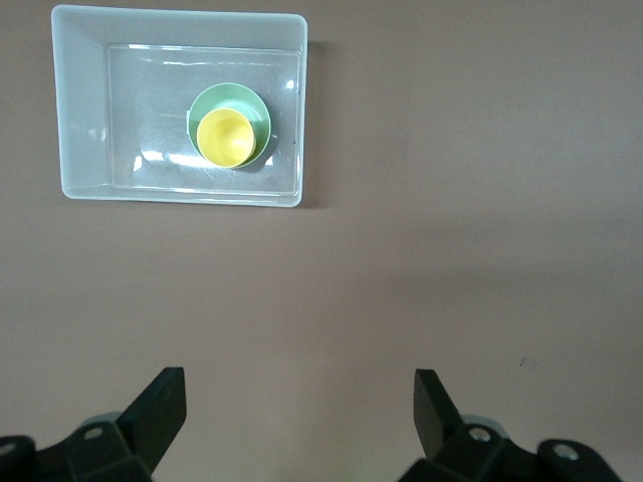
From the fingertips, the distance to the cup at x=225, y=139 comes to 44.9 cm.
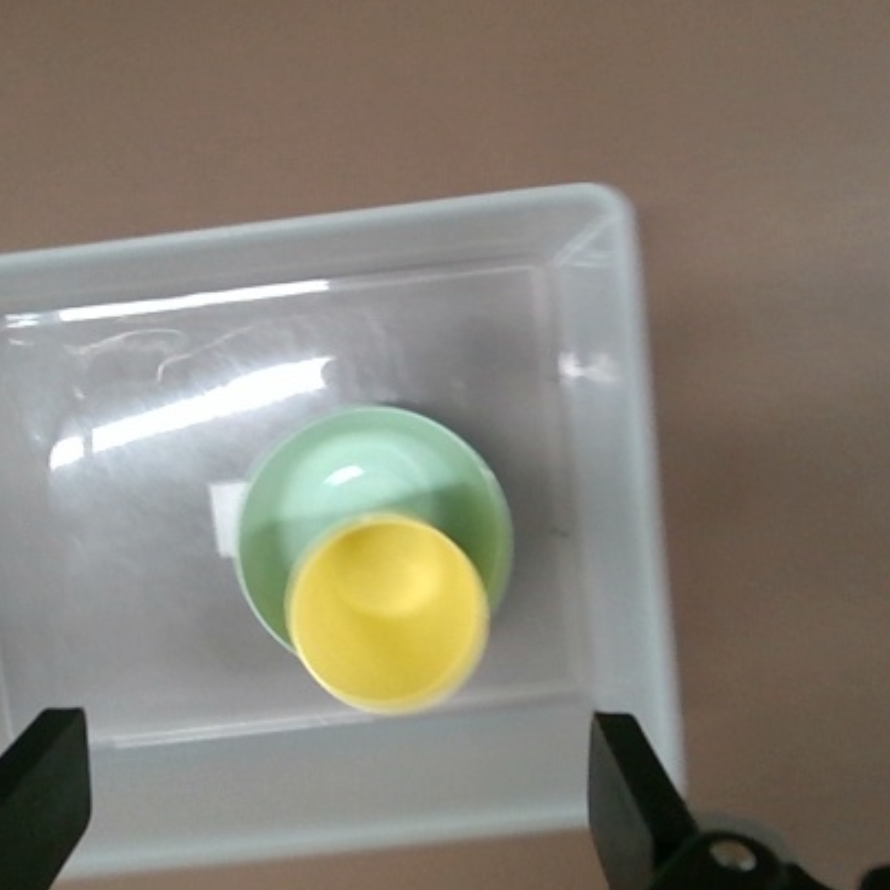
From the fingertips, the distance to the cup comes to 19.4 cm.
